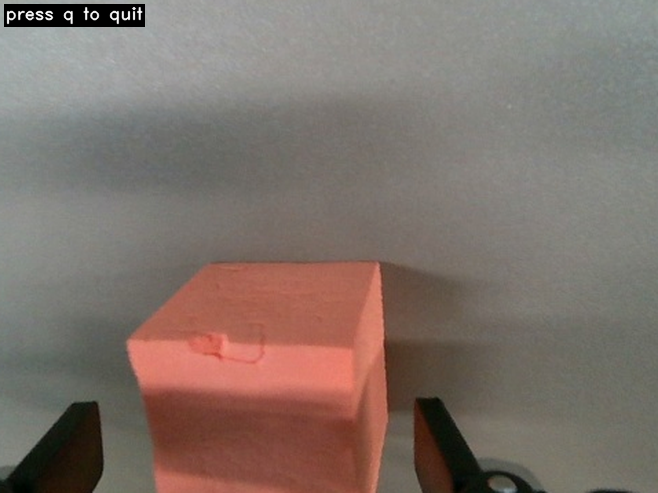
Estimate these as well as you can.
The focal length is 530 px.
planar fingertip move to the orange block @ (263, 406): 0.3cm to the right and 1.8cm up.
